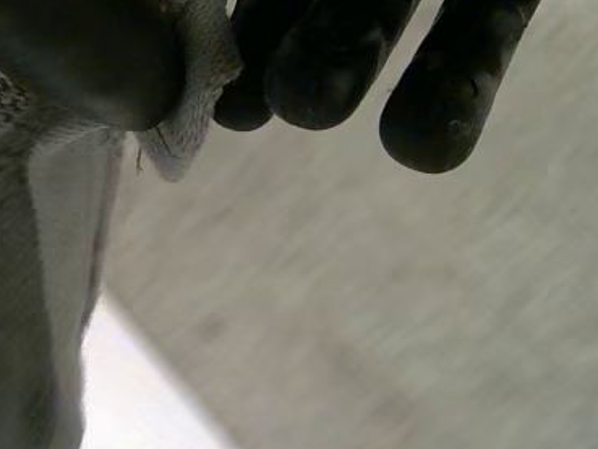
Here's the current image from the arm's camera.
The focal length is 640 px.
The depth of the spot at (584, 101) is 0.601 meters.
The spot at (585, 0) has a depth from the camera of 0.597 meters.
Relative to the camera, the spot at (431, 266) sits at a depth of 0.638 meters.
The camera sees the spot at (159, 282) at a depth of 0.707 meters.
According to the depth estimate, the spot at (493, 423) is 0.627 meters from the camera.
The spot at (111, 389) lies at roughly 0.614 meters from the camera.
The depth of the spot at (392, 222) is 0.646 meters.
